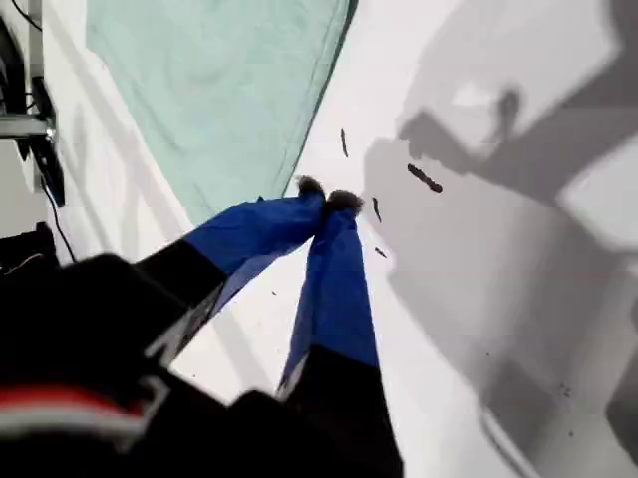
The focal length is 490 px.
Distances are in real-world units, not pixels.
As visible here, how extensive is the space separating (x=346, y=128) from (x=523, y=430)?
12.6cm

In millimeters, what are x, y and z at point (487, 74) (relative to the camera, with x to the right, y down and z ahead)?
(52, -50, 148)

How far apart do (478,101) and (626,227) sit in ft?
0.181

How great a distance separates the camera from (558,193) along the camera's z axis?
0.139 m

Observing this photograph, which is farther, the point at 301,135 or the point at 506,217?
the point at 301,135

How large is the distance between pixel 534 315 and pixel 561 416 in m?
0.032

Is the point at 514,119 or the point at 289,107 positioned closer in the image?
the point at 514,119

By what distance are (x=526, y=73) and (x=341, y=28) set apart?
77 millimetres

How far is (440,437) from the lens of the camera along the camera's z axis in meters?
0.188

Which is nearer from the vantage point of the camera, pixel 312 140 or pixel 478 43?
pixel 478 43

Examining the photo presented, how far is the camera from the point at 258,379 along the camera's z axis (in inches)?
11.46

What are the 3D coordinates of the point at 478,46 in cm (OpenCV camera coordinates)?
(4.9, -5.8, 14.8)

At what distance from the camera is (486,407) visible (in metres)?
0.170

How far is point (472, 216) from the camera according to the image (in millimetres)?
161

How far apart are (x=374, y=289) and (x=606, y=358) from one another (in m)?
0.086

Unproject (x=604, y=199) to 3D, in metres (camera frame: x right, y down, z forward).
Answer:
(0.076, -0.010, 0.130)

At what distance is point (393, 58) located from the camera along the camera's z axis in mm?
173

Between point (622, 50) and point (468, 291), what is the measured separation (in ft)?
0.271

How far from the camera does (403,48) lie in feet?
0.554

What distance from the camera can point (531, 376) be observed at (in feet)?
0.508

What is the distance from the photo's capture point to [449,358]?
0.178 m
